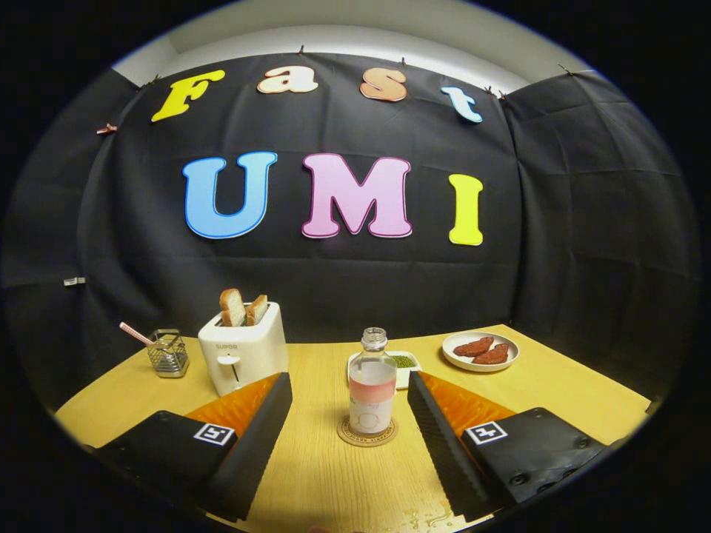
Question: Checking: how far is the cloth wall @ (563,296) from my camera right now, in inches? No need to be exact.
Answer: 28

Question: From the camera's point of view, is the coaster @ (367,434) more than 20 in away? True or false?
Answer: false

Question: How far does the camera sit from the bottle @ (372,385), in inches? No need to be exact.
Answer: 10

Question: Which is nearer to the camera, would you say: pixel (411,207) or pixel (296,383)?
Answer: pixel (296,383)

